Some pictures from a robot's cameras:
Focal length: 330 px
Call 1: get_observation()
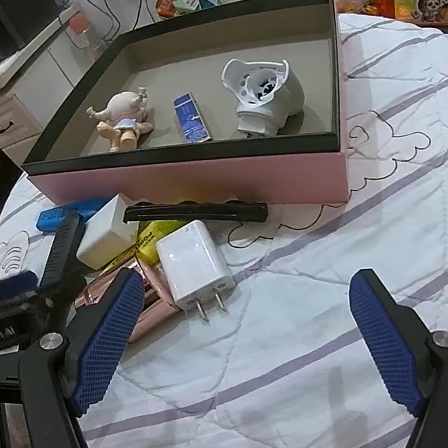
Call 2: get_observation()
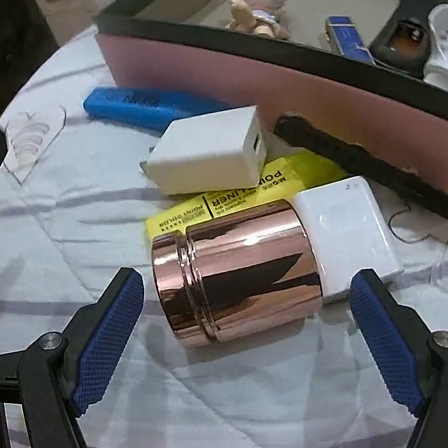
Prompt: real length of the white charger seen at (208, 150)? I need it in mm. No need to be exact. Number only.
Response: 59

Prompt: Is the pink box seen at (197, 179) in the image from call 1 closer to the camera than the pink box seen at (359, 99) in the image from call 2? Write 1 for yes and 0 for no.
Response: 0

